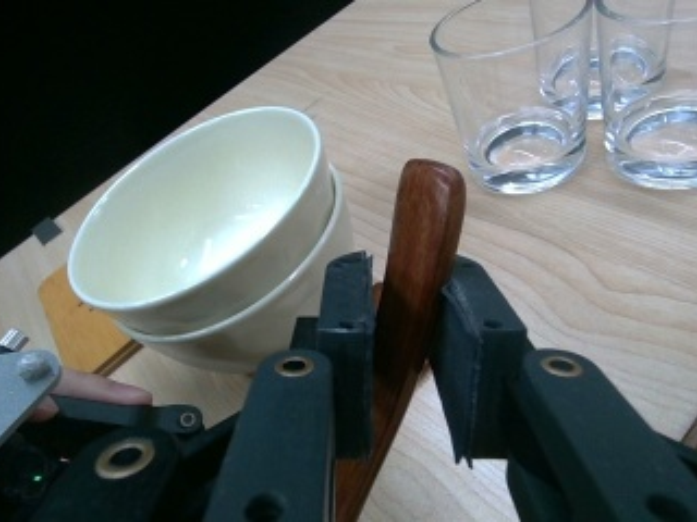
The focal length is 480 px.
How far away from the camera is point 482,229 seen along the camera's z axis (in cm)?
24.9

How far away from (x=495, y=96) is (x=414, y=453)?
0.159m

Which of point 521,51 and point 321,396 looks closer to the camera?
point 321,396

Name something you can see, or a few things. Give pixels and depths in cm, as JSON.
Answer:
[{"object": "wooden spoon", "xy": [421, 246], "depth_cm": 8.8}]

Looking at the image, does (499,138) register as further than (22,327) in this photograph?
No

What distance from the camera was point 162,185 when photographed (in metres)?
0.244

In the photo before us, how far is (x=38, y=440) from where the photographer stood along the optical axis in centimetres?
14.5

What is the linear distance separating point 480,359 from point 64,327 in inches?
12.84

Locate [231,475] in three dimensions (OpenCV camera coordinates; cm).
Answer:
(-1.3, 2.3, 5.2)

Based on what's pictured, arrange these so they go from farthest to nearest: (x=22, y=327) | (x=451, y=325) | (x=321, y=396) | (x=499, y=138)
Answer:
(x=22, y=327) → (x=499, y=138) → (x=451, y=325) → (x=321, y=396)

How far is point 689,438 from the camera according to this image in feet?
0.488

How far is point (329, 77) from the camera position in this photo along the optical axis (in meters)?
0.456

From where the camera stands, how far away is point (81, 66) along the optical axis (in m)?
0.696

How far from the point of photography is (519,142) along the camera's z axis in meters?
0.233

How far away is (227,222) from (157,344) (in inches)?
3.54

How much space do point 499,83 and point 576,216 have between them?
76mm

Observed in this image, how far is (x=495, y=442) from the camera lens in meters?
0.078

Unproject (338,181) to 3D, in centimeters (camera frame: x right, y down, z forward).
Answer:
(-0.4, -3.6, 21.2)
